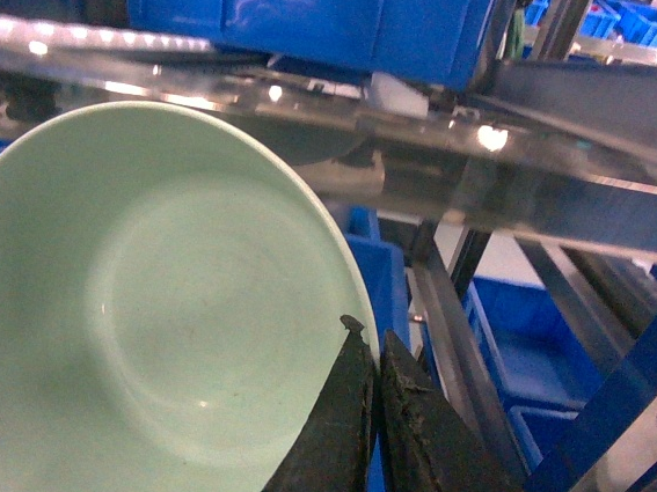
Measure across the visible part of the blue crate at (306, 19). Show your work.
Real size ≈ 43.2 cm
Edge pixels: (131, 19), (488, 19)
Size in pixels = 488 − 131 = 357 px
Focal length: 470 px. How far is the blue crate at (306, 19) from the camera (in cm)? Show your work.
Depth = focal length × real size ÷ size in pixels = 470 × 43.2 ÷ 357 = 56.9 cm
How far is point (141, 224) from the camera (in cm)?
14.8
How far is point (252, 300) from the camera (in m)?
0.147
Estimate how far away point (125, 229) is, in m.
0.149
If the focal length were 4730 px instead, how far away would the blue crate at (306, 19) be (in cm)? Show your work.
Depth = focal length × real size ÷ size in pixels = 4730 × 43.2 ÷ 357 = 572.4 cm
